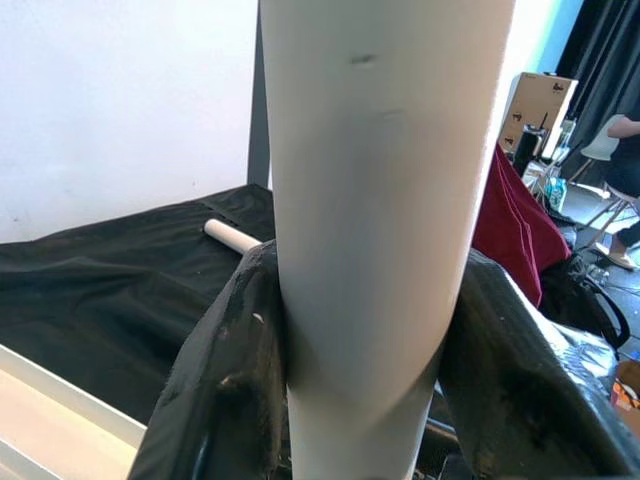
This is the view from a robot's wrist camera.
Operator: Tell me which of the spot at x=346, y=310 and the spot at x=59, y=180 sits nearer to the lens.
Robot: spot at x=346, y=310
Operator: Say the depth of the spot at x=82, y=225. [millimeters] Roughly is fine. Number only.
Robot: 670
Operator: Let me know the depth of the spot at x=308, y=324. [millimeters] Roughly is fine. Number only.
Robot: 70
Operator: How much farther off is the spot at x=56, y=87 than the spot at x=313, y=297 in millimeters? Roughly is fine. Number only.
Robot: 510
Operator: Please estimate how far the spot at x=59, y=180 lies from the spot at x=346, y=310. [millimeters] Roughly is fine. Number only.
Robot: 710
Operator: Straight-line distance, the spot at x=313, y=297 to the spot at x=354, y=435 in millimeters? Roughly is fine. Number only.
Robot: 31
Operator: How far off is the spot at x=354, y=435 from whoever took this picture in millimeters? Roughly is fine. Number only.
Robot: 77
